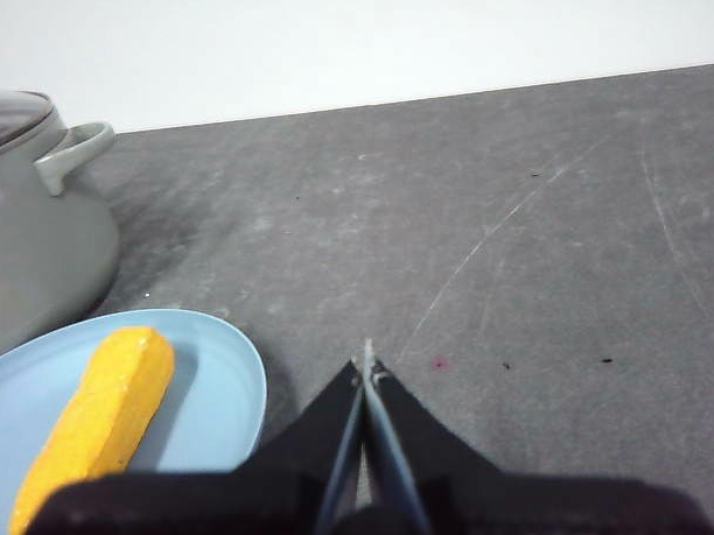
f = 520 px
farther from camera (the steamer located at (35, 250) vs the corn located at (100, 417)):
the steamer
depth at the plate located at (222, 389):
30.0 centimeters
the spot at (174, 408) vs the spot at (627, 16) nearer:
the spot at (174, 408)
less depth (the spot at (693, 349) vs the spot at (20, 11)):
the spot at (693, 349)
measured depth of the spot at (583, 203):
42.9 centimeters
